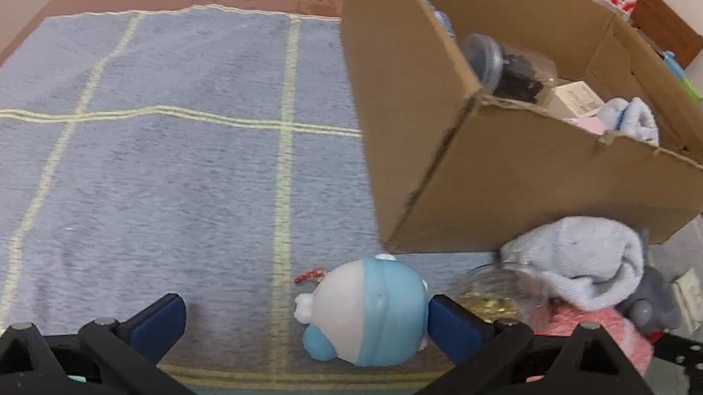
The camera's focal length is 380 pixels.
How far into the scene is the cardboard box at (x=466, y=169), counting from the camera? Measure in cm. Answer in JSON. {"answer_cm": 13.5}
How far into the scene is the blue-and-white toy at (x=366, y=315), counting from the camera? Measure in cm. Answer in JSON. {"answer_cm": 12.9}
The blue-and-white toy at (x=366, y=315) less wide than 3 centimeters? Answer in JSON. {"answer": false}
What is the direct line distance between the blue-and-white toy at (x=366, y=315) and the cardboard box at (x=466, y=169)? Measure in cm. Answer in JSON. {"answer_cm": 6.6}
